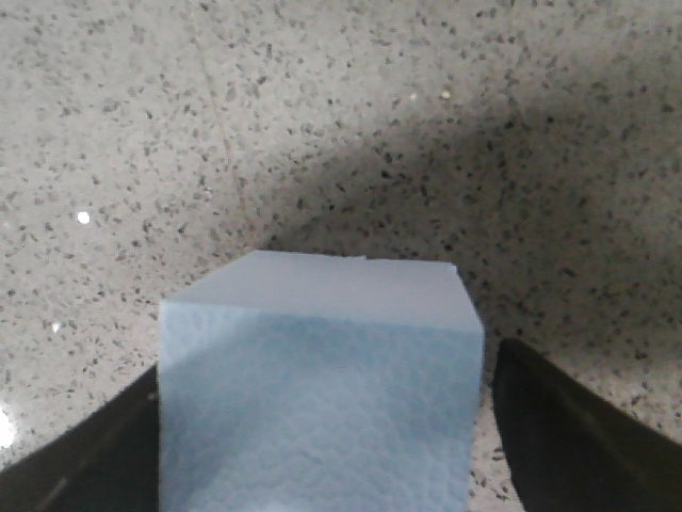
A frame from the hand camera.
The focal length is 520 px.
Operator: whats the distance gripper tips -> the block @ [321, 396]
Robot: ~2.1 cm
